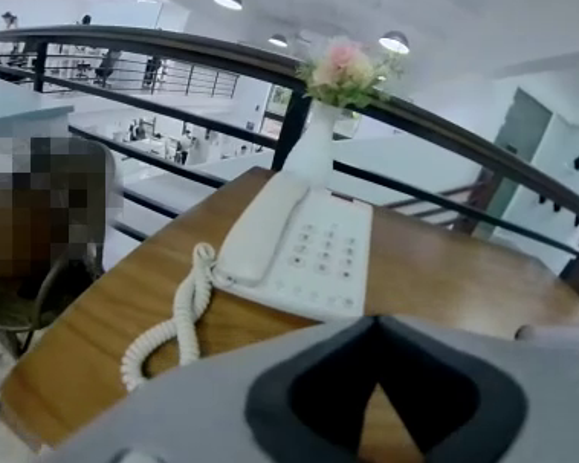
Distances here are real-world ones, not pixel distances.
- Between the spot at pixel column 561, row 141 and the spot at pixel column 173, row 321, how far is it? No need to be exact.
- 5.7 m
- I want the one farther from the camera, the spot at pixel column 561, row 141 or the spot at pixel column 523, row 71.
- the spot at pixel column 561, row 141
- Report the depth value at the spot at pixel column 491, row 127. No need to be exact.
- 2.6 m
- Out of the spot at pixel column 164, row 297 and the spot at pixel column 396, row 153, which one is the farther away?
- the spot at pixel column 396, row 153
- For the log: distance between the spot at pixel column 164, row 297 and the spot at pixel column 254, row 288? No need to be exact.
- 0.1 m
